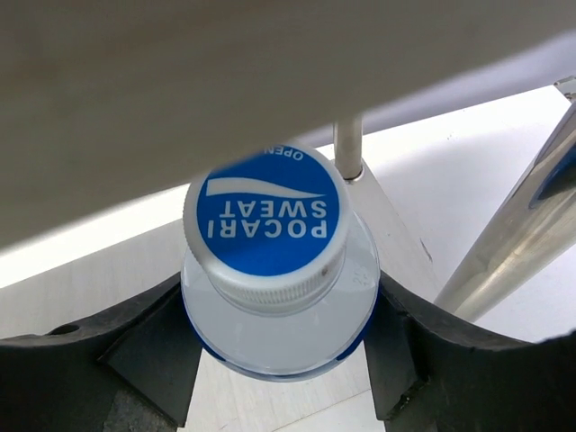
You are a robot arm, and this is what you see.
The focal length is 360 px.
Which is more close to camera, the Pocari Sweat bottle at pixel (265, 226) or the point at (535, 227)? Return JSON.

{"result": "Pocari Sweat bottle at pixel (265, 226)"}

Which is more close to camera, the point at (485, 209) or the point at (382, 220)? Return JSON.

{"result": "point at (382, 220)"}

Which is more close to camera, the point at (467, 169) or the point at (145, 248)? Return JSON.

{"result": "point at (145, 248)"}

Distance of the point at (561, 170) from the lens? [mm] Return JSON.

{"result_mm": 95}

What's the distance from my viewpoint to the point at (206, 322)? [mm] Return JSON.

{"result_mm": 99}

